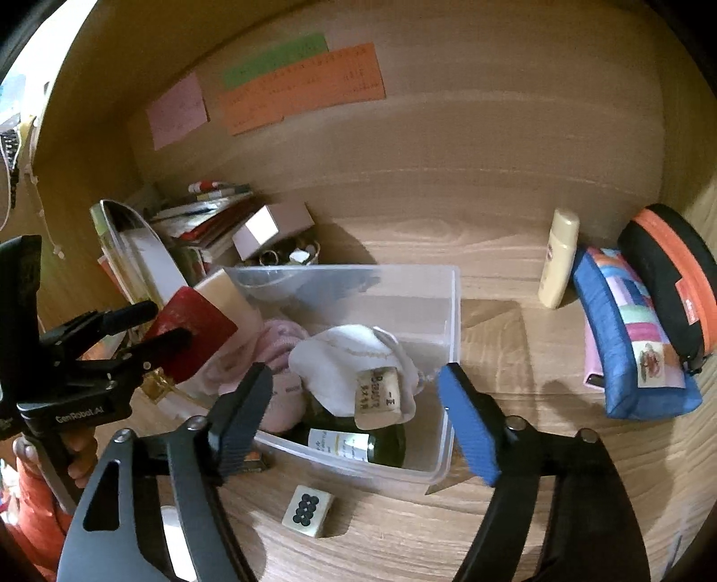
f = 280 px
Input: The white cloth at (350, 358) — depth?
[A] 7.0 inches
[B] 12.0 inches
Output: [A] 7.0 inches
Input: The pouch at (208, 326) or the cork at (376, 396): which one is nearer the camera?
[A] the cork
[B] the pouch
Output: [A] the cork
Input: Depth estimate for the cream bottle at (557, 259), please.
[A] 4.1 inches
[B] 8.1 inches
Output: [B] 8.1 inches
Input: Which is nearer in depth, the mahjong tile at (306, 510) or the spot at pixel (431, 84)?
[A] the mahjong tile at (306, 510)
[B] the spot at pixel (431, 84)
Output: [A] the mahjong tile at (306, 510)
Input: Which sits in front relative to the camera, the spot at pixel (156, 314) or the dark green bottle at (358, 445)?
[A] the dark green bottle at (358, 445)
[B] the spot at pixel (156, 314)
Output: [A] the dark green bottle at (358, 445)
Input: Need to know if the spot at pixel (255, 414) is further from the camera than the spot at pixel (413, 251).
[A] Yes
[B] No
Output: [B] No
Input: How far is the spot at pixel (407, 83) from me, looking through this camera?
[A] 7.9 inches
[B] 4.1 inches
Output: [A] 7.9 inches
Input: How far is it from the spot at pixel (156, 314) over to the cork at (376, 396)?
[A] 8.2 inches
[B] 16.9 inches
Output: [A] 8.2 inches
